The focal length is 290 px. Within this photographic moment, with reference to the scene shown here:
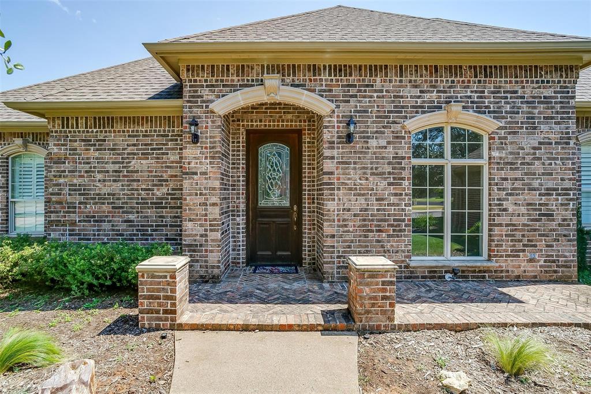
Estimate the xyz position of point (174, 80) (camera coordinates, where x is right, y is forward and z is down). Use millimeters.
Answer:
(-2711, 6582, -2620)

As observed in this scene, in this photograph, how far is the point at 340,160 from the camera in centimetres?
505

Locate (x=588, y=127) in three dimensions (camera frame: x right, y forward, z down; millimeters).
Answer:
(6142, 6156, -1458)

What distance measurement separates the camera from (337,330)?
11.2 feet

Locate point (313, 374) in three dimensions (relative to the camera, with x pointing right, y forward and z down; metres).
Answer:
(0.16, 2.68, 1.62)

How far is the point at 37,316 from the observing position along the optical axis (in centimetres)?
381

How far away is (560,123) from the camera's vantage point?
514 cm

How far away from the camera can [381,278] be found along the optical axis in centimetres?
344

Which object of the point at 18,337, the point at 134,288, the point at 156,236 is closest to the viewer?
the point at 18,337

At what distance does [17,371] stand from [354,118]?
17.0 ft

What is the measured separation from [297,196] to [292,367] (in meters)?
3.79

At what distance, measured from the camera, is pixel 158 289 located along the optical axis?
3.43 metres

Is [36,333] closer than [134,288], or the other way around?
[36,333]

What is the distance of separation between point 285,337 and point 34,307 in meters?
3.63

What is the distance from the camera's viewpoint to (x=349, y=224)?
507 cm

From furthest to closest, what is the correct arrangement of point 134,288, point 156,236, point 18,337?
point 156,236
point 134,288
point 18,337

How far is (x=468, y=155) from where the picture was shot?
5.27 meters

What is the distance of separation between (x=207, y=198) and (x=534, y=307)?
5.08 metres

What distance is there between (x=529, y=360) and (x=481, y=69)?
4.59m

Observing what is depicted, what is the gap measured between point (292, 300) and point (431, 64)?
4.57 m

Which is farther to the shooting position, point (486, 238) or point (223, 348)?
point (486, 238)

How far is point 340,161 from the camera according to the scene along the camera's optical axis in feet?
16.6

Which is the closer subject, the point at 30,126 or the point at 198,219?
the point at 198,219
